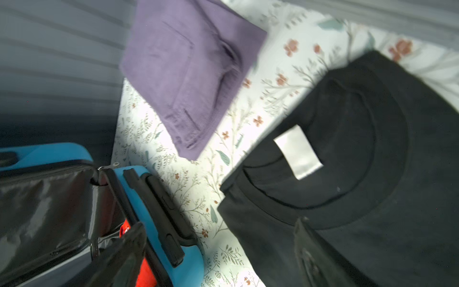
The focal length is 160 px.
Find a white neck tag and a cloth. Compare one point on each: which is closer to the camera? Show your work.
White neck tag: pixel (292, 141), depth: about 17.3 cm
Cloth: pixel (380, 197), depth: about 13.9 cm
Compare the depths: 13.9 < 17.3
Closer: cloth
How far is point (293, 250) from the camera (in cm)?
18.7
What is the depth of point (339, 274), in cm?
6.1
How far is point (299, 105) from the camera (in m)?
0.182
